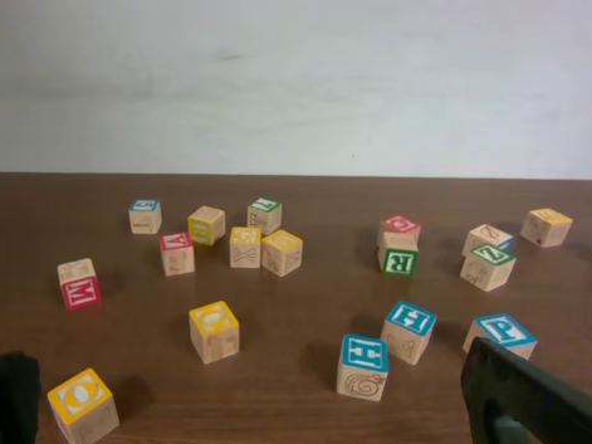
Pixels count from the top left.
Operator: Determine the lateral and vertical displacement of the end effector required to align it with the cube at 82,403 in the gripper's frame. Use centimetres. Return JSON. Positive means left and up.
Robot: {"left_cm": 10, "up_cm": -14}
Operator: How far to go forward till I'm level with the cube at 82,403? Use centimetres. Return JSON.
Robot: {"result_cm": 11}
